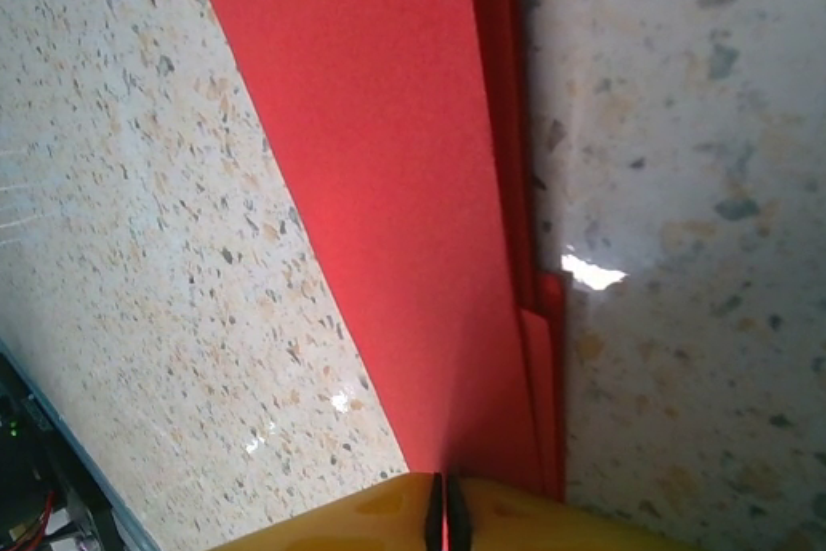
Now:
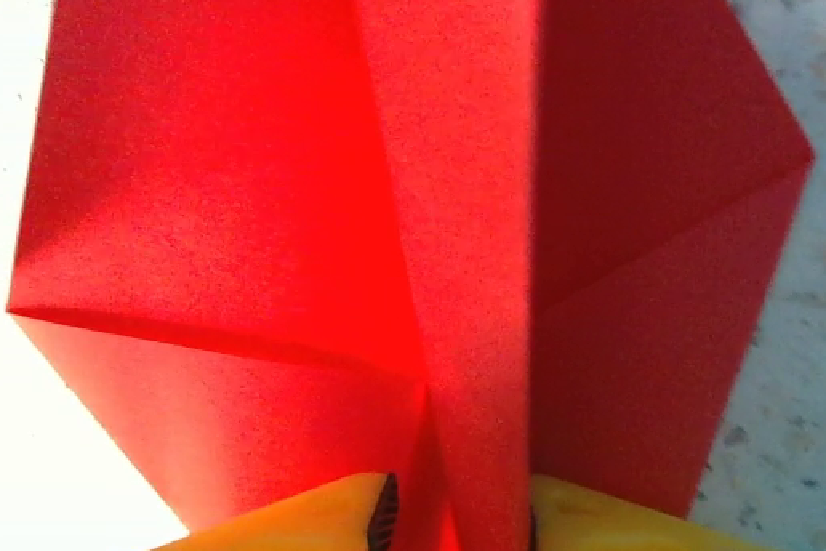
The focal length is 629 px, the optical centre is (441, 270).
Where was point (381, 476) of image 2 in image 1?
on the gripper
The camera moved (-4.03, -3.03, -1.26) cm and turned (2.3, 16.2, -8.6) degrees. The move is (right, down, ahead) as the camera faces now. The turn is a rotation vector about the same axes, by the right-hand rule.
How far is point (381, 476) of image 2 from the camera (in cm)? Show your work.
Match in image 1: it moves with the camera, so can't triangulate
Depth ≈ 8.6 cm
